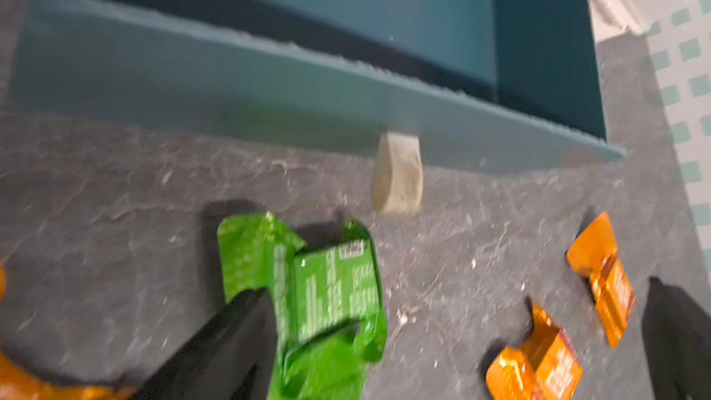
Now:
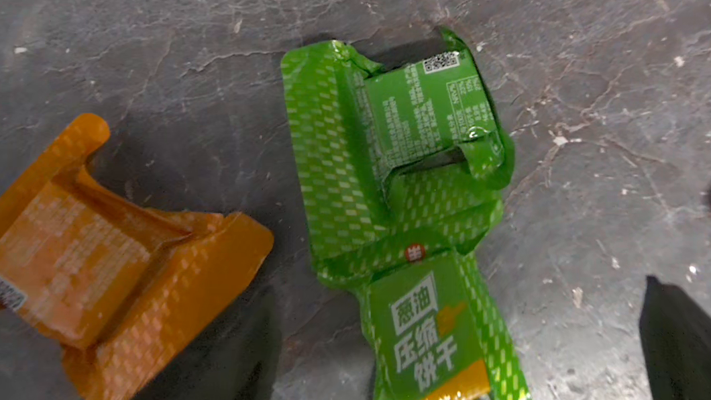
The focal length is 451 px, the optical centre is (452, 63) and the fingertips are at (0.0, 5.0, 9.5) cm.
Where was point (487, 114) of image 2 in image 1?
[375, 297]
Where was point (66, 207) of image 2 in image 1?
out of view
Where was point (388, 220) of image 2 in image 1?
[287, 392]
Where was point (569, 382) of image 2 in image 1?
out of view
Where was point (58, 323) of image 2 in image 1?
out of view
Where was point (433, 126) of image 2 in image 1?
[339, 305]
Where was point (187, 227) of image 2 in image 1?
out of view
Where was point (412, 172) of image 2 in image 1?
[314, 345]
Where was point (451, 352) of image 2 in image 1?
out of view
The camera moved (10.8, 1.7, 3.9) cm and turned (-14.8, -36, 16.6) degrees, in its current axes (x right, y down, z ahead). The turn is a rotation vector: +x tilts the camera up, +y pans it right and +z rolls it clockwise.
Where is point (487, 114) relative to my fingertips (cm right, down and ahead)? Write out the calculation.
Same point in image 1: (375, 297)
Lens distortion: small
Corrected for the turn = (375, 297) rotated by (14.8, 36, -16.6) degrees = (726, 153)
Shift in x = 726 - 487 = 239 px
Pixels from centre = 726 - 452 = 274 px
Depth = (focal length · move right - pixels from centre · move ahead) / shift = (451 · 10.8 - 274 · 3.9) / 239 = (4870.8 - 1068.6) / 239 = 3802.2 / 239 = 15.9 cm
Right of the camera = (x - centre x) · depth / focal length = (487 - 452) · 15.9 / 451 = 1.2 cm
Down from the camera = (y - centre y) · depth / focal length = (114 - 63) · 15.9 / 451 = 1.8 cm
Offset = (right, down, depth) - fingertips = (1.2, 1.8, 15.9) - (0.0, 5.0, 9.5) = (1.2, -3.2, 6.4) cm
Between the fingers? no
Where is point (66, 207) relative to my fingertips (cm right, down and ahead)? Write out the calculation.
Same point in image 1: out of view, so can't triangulate
Depth by eye ≈ 14.2 cm
Right of the camera ≈ -12.2 cm
Down from the camera ≈ 4.3 cm
Offset = (right, down, depth) - fingertips = (-12.2, 4.3, 14.2) - (0.0, 5.0, 9.5) = (-12.2, -0.7, 4.7) cm
Between the fingers? no
